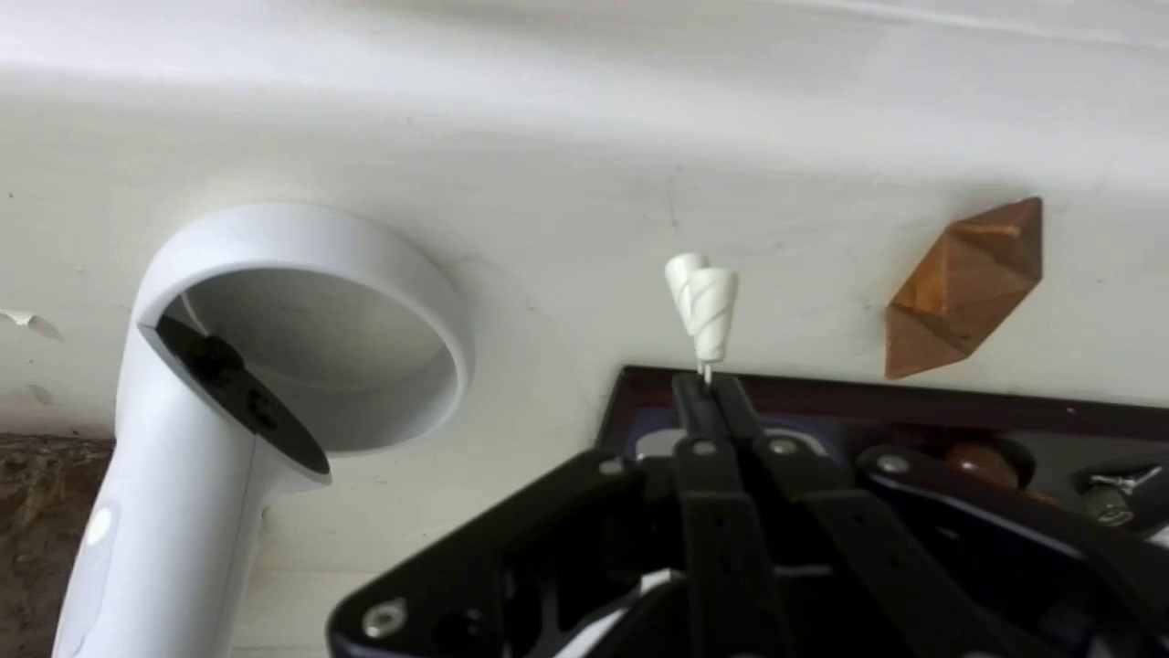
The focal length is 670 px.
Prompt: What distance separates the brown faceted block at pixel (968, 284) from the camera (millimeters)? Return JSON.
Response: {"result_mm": 198}

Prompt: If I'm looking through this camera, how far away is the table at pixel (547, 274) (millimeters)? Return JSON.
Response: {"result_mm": 205}

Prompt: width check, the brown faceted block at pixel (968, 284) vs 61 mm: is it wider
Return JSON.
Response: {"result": false}

